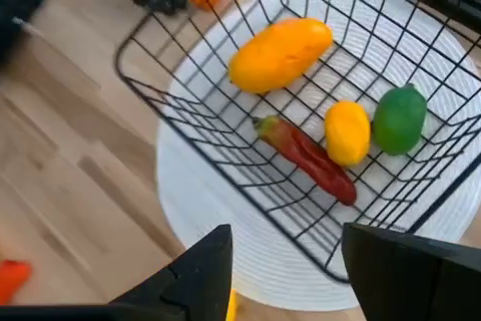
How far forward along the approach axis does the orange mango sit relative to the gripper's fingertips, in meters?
Approx. 0.263 m.

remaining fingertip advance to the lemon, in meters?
Approx. 0.217 m.

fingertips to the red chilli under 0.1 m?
No.

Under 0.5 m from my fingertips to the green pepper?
Yes.

